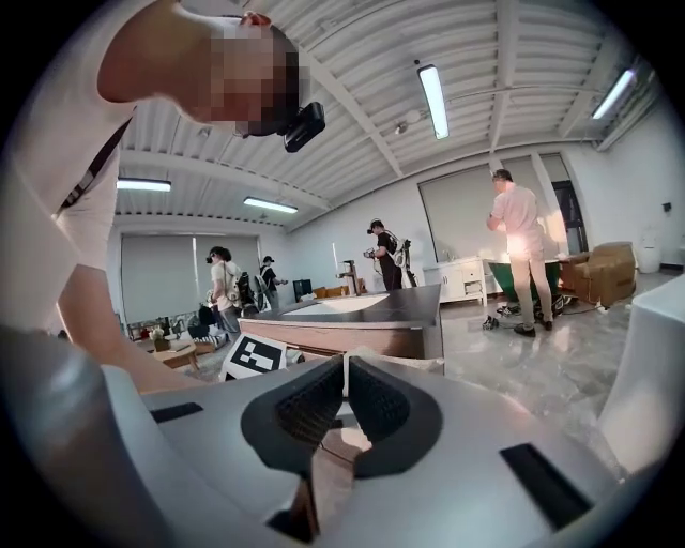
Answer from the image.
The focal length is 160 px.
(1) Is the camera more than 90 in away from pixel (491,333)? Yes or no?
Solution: No.
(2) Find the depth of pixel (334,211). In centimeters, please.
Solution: 424.1 cm.
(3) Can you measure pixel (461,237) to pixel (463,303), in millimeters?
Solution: 1325 mm.
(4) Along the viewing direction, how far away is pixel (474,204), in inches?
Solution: 102.4 in.
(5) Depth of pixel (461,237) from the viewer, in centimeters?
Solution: 281.1 cm.
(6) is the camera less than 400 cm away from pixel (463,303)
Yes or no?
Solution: Yes.
